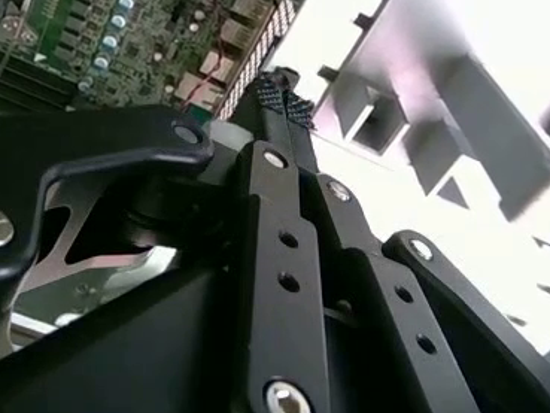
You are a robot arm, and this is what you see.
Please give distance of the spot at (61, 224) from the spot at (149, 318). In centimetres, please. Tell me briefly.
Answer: distance from the spot at (61, 224) to the spot at (149, 318) is roughly 2.8cm
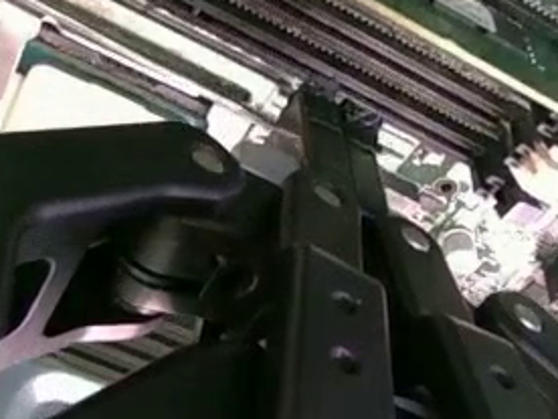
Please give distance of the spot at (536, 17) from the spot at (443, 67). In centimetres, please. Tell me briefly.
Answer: distance from the spot at (536, 17) to the spot at (443, 67) is roughly 2.1cm
